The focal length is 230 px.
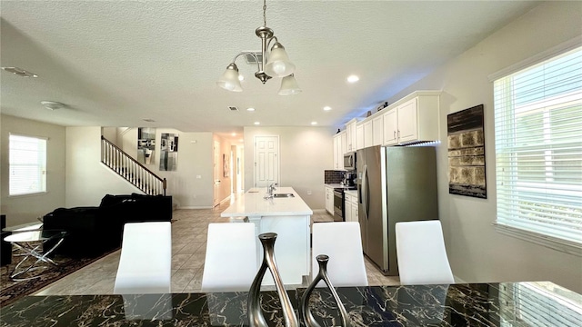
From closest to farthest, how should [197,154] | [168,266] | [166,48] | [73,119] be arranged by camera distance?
[168,266], [166,48], [73,119], [197,154]

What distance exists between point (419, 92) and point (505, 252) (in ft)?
6.20

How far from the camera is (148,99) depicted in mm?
4137

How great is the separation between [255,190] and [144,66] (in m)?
3.08

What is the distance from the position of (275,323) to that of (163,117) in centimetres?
580

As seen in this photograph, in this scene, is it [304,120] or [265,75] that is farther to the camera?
[304,120]

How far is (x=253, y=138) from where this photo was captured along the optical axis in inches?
278

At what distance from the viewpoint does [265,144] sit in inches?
279

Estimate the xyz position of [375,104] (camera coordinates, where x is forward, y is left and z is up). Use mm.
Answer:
(4707, -1693, 1180)

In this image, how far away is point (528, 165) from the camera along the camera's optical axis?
6.34ft

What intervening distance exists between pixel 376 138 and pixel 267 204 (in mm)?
2247

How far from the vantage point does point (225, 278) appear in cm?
145

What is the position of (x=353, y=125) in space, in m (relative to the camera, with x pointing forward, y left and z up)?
(5.15, -1.37, 0.83)

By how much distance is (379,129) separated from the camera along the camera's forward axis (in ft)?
12.8

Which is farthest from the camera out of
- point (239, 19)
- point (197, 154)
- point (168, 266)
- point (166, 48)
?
point (197, 154)

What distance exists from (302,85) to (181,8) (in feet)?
6.50

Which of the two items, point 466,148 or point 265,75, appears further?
point 466,148

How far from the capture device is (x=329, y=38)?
7.29ft

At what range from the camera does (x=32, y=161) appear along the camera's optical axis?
604 centimetres

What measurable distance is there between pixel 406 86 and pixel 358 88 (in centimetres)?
73

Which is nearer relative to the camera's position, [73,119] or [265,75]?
[265,75]

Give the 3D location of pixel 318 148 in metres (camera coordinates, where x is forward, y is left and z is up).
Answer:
(7.18, -0.85, 0.46)

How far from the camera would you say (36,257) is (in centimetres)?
330
